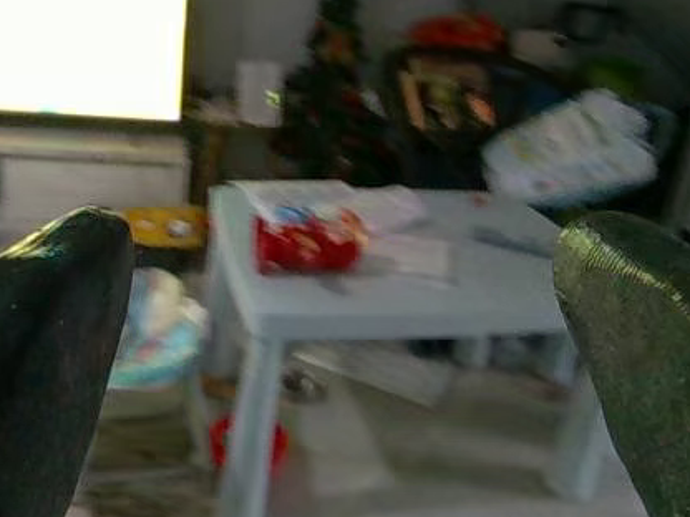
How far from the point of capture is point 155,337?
1291 millimetres

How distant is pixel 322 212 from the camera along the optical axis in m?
1.301

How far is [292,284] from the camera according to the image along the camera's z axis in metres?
1.074

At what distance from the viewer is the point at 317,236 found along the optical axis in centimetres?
108.1

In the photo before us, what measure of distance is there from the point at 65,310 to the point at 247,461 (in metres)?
1.084

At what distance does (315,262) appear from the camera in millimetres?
1078

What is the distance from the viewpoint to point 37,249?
7.5cm

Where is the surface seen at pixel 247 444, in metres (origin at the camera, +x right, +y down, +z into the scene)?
(-0.155, 0.290, 1.088)

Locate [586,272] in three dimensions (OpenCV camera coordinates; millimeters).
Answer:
(32, 2, 95)

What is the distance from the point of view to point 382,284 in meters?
1.119

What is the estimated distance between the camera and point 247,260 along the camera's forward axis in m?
1.128

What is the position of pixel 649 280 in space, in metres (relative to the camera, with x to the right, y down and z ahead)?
(0.035, 0.002, 0.082)

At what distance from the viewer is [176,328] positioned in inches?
46.96

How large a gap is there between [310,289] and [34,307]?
3.306ft

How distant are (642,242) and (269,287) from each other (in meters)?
0.985
